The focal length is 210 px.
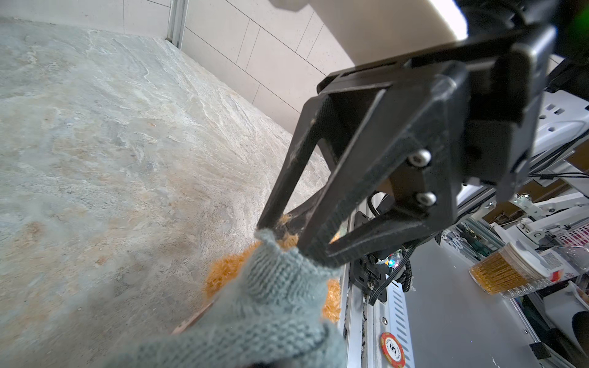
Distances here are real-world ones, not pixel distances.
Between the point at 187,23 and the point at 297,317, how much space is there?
86.4 centimetres

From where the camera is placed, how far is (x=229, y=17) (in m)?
0.610

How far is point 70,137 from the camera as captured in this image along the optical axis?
0.268m

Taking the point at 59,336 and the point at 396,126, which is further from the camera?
the point at 59,336

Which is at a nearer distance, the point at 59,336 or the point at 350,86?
the point at 350,86

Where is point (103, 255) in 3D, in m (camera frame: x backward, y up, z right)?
(-0.202, -0.055, -0.179)

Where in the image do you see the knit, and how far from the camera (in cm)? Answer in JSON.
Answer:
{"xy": [270, 302], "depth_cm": 6.9}

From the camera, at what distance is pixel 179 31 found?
661 millimetres

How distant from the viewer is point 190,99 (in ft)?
1.561

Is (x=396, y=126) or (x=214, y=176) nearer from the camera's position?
(x=396, y=126)

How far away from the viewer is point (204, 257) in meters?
0.252

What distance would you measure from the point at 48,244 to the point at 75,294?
55mm

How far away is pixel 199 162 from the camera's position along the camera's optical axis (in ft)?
1.165

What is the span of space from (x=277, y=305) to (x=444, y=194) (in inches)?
3.25

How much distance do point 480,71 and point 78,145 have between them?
0.387 meters

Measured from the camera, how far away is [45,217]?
0.200 meters

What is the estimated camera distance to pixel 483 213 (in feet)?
3.086

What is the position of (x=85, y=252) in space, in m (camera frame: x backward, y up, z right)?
(-0.197, -0.051, -0.191)
